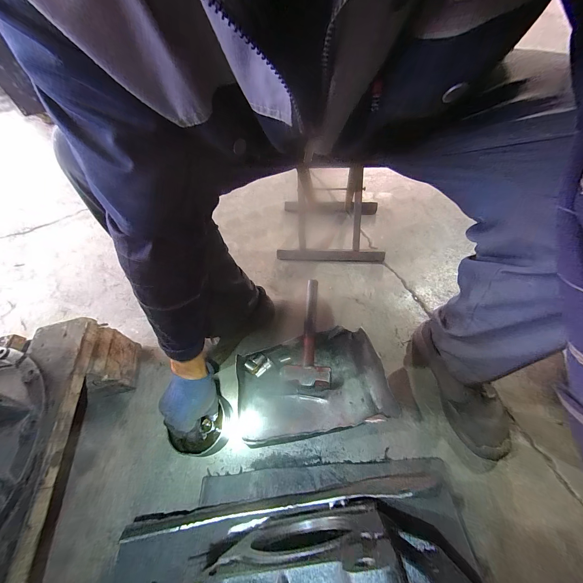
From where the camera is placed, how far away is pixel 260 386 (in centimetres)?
56.2

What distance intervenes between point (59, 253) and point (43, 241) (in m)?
0.11

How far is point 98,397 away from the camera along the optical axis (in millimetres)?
578

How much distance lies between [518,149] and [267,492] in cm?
59.2

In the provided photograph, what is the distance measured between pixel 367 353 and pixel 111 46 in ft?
1.87

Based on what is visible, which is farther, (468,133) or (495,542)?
(495,542)

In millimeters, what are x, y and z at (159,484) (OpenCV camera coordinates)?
(-256, 375, 481)

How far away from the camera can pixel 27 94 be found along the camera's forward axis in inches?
51.83

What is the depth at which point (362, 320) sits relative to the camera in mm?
647

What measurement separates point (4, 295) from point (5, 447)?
69.4 cm

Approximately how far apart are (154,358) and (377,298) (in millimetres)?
605

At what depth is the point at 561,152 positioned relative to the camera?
18.2cm

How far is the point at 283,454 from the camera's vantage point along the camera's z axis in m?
0.49

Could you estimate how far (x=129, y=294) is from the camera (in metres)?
0.75

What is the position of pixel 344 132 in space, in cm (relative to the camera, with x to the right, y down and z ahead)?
(5.1, -15.3, 23.8)

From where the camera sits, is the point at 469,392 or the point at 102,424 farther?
the point at 102,424

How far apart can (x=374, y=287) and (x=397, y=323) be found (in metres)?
0.12

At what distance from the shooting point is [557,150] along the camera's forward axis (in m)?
0.18

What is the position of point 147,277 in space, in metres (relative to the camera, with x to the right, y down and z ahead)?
(-0.175, -0.017, 0.301)

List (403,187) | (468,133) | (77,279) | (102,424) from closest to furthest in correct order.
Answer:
1. (468,133)
2. (102,424)
3. (77,279)
4. (403,187)

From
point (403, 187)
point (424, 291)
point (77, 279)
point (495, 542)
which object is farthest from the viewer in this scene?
point (403, 187)

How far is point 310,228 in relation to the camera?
899 mm

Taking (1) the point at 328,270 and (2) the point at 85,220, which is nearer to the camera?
(1) the point at 328,270
